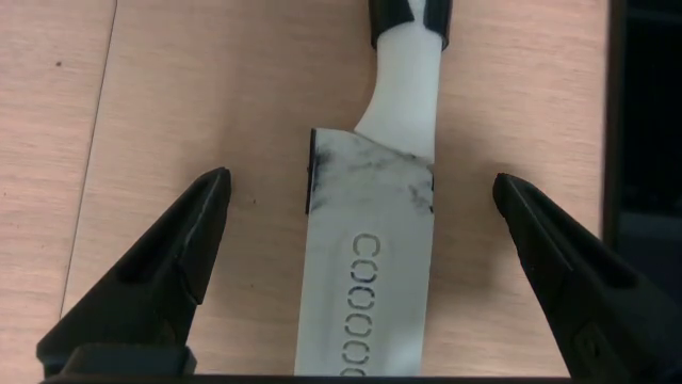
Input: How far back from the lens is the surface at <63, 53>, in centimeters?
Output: 14.5 centimeters
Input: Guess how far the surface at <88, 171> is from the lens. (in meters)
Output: 0.141 meters
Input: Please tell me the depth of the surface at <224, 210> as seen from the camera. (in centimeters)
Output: 12.4 centimeters
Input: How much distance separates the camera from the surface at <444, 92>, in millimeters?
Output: 148 millimeters
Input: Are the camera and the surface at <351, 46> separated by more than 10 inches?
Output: no
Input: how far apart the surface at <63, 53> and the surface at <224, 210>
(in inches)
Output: 4.0 inches
